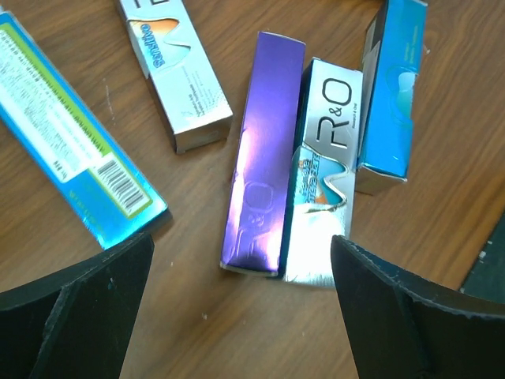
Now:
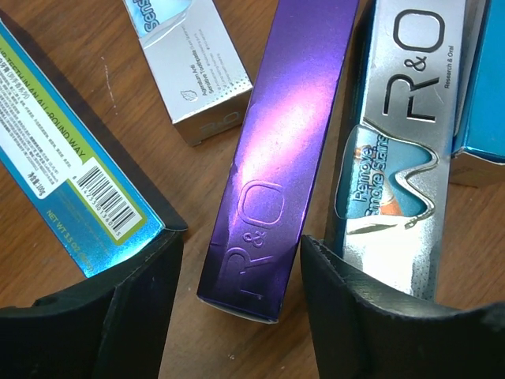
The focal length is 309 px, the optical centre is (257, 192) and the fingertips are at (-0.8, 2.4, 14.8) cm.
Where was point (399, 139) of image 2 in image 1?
[326, 157]
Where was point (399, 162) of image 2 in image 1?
[326, 171]
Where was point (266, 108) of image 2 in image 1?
[255, 130]
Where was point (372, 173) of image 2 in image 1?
[310, 177]
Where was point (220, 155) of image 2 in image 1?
[199, 162]
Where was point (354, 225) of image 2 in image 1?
[299, 209]
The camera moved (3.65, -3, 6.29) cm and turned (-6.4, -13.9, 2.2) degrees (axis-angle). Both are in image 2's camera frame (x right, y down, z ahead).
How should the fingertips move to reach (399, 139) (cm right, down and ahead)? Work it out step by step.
Same point in image 1: (326, 157)
Lens distortion: small
Corrected for the turn = (326, 157) rotated by (6.4, 13.9, -2.2) degrees = (411, 112)
Disparity in y = 112 - 139 = -27 px
Pixels from centre = 112 - 192 = -80 px
Depth = (focal length * move down - pixels from centre * move ahead) / disparity = (309 * (-3) - (-80) * 6.29) / (-27) = (-927 - (-503.2)) / (-27) = -423.8 / (-27) = 15.7 cm
Right of the camera = (x - centre x) * depth / focal length = (399 - 257) * 15.7 / 309 = 7.2 cm
Down from the camera = (y - centre y) * depth / focal length = (139 - 192) * 15.7 / 309 = -2.7 cm
Offset = (right, down, depth) - fingertips = (7.2, -2.7, 15.7) - (-0.8, 2.4, 14.8) = (8.0, -5.1, 0.9) cm
Between the fingers? no
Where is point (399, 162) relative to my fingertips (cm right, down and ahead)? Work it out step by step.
Same point in image 1: (326, 171)
Lens distortion: small
Corrected for the turn = (326, 171) rotated by (6.4, 13.9, -2.2) degrees = (411, 128)
Disparity in y = 128 - 162 = -34 px
Pixels from centre = 128 - 192 = -64 px
Depth = (focal length * move down - pixels from centre * move ahead) / disparity = (309 * (-3) - (-64) * 6.29) / (-34) = (-927 - (-402.56)) / (-34) = -524.44 / (-34) = 15.4 cm
Right of the camera = (x - centre x) * depth / focal length = (399 - 257) * 15.4 / 309 = 7.1 cm
Down from the camera = (y - centre y) * depth / focal length = (162 - 192) * 15.4 / 309 = -1.5 cm
Offset = (right, down, depth) - fingertips = (7.1, -1.5, 15.4) - (-0.8, 2.4, 14.8) = (7.9, -3.9, 0.6) cm
Between the fingers? no
